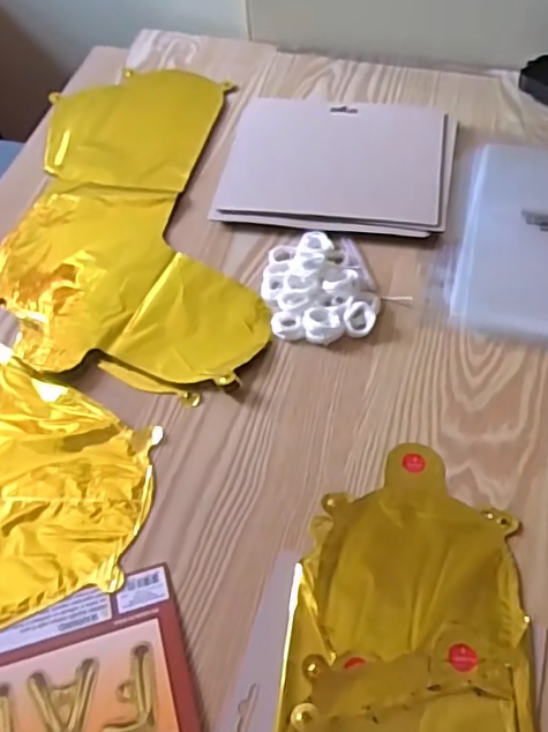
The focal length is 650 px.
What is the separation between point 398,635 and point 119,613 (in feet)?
0.561

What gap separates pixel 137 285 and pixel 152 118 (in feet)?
0.779

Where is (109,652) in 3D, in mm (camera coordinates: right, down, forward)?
(-99, 172, 381)

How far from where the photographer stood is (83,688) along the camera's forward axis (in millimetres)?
370

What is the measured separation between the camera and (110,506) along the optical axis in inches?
17.37

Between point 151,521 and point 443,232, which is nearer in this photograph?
point 151,521

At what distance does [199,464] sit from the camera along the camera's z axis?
459 millimetres

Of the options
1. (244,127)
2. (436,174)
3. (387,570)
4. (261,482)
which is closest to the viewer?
(387,570)

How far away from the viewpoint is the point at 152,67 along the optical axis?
774 mm

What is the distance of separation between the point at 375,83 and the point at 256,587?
56.3cm

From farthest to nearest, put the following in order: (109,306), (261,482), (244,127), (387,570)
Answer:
(244,127)
(109,306)
(261,482)
(387,570)

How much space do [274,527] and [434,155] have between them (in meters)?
0.394

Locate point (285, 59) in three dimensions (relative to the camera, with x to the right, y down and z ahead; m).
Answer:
(0.013, -0.349, 0.768)

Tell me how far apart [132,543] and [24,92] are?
90.6cm

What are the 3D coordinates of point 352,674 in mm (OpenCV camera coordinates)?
(45, 177, 366)

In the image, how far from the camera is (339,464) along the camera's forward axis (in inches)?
17.79

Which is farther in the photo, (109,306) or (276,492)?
(109,306)

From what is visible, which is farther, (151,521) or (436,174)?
(436,174)

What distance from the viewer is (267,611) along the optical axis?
39.4 centimetres

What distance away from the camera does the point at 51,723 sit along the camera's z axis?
36.0cm

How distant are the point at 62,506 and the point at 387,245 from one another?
345mm

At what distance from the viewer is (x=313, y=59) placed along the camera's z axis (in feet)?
2.505

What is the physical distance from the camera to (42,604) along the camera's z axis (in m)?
0.403
